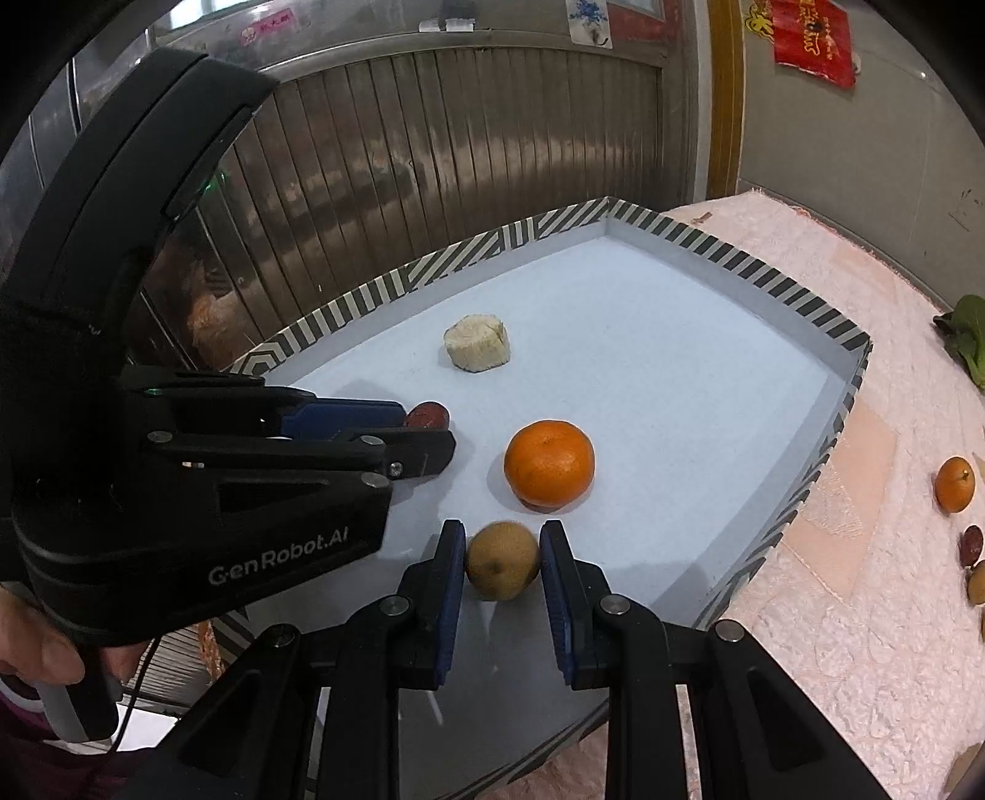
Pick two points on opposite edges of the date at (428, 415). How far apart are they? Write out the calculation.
Physical span ≈ 1.8 cm
Endpoints: (408, 413), (449, 417)
Span in pixels = √((449 - 408)² + (417 - 413)²) = 41 px
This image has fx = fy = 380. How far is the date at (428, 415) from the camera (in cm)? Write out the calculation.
Distance = focal length × physical span / span in pixels = 380 × 1.8 / 41 = 16.7 cm
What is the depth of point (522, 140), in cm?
33.0
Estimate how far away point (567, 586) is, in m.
0.084
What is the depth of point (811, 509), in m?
0.122
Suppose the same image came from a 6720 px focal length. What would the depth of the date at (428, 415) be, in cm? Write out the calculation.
Distance = focal length × physical span / span in pixels = 6720 × 1.8 / 41 = 295.0 cm
